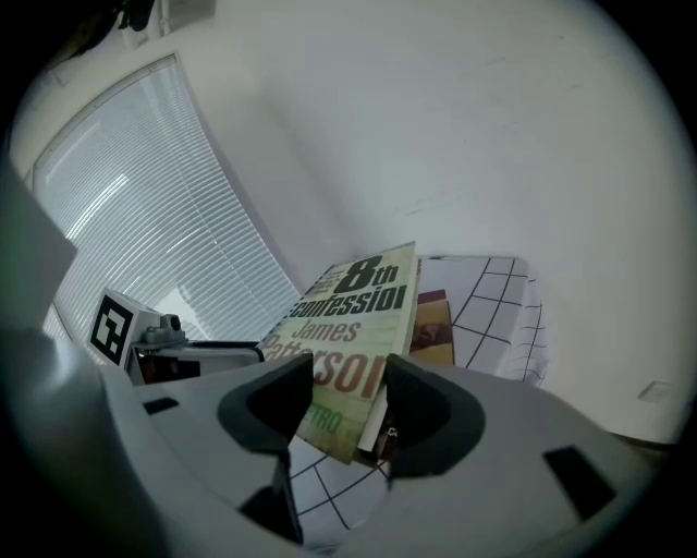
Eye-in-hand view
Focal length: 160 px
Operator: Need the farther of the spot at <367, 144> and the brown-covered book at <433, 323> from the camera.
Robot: the spot at <367, 144>
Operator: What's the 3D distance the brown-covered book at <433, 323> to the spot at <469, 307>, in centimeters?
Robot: 7.9 cm
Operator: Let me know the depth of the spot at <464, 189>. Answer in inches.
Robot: 9.9 in
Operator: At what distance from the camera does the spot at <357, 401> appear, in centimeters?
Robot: 8.6 cm
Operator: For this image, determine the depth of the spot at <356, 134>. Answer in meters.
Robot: 0.337 m
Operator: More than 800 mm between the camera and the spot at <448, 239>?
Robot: no
